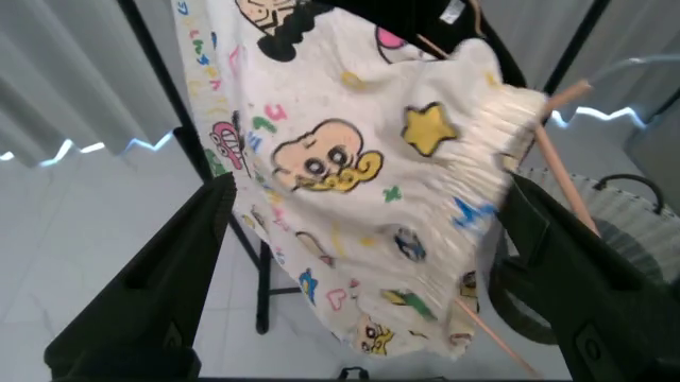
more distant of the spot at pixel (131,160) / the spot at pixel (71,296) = the spot at pixel (131,160)
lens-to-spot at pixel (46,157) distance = 1.51 metres
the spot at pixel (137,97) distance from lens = 1.40 metres
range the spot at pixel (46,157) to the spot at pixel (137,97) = 0.54 metres
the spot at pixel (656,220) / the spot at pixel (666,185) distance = 0.76 metres
